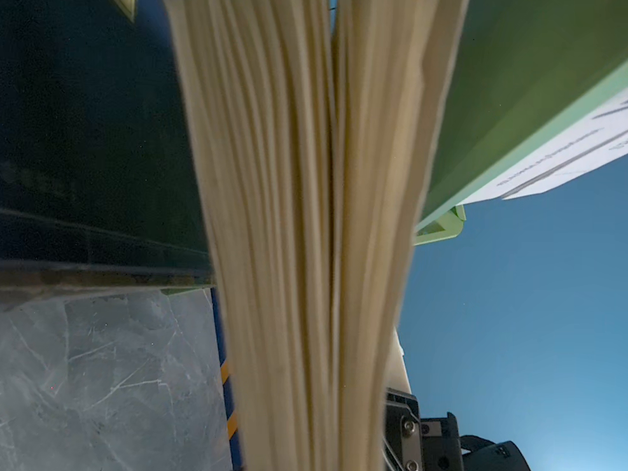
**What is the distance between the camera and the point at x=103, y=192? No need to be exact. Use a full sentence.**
Seen from the camera, the point at x=103, y=192 lies at a depth of 5 in.

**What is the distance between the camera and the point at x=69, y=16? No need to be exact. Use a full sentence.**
Seen from the camera, the point at x=69, y=16 lies at a depth of 5 in.

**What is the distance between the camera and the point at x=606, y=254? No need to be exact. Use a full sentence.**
Seen from the camera, the point at x=606, y=254 lies at a depth of 28 in.

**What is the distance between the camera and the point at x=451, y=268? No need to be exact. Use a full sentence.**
Seen from the camera, the point at x=451, y=268 lies at a depth of 29 in.

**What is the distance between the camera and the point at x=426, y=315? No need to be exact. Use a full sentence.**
Seen from the camera, the point at x=426, y=315 lies at a depth of 29 in.

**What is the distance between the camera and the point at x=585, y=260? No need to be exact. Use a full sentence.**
Seen from the camera, the point at x=585, y=260 lies at a depth of 28 in.

